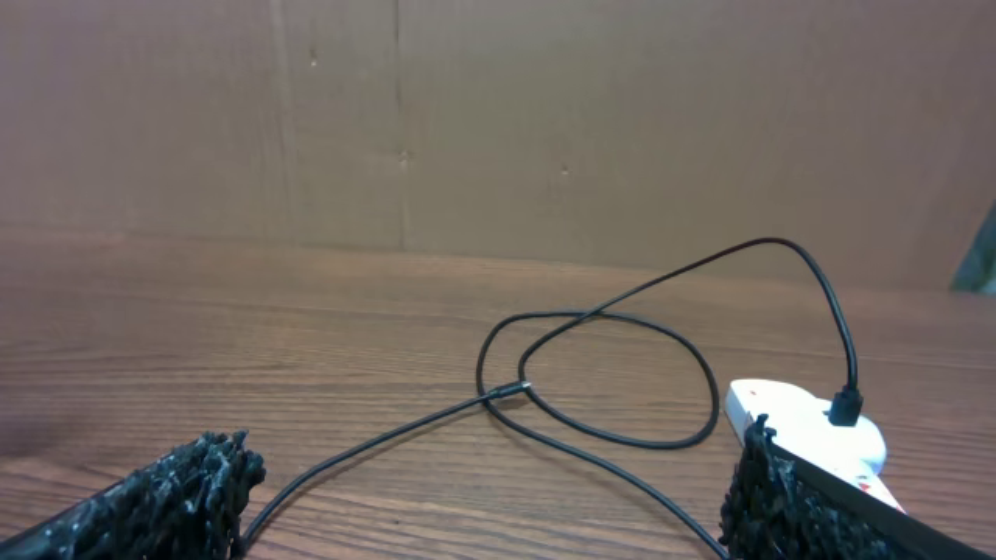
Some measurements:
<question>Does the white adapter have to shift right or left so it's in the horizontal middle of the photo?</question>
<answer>Left</answer>
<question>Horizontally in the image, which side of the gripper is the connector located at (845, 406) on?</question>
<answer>Right</answer>
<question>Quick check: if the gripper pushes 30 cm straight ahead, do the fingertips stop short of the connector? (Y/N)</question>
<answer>N</answer>
